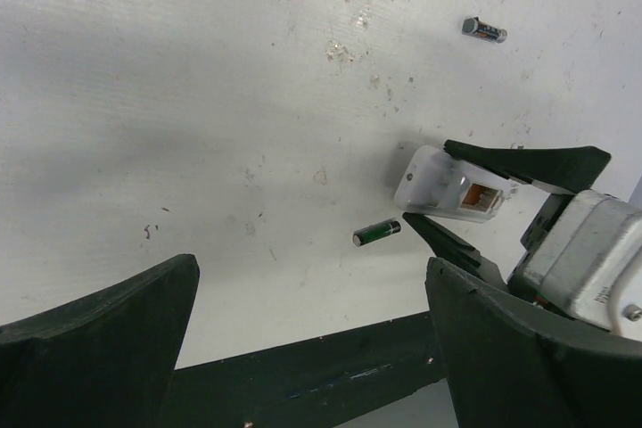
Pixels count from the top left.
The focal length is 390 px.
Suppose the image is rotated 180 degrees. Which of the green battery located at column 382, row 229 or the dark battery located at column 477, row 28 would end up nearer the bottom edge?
the dark battery

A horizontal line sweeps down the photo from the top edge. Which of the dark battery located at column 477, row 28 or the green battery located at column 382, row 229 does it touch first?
the dark battery

